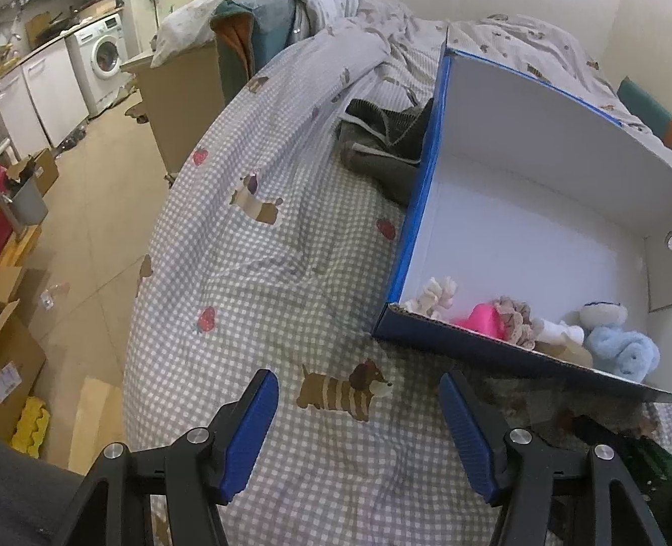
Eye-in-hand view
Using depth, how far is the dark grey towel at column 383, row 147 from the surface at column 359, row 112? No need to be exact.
3 inches

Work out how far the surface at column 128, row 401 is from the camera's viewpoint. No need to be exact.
8 inches

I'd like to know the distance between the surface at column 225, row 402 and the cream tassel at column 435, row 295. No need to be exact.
7 inches

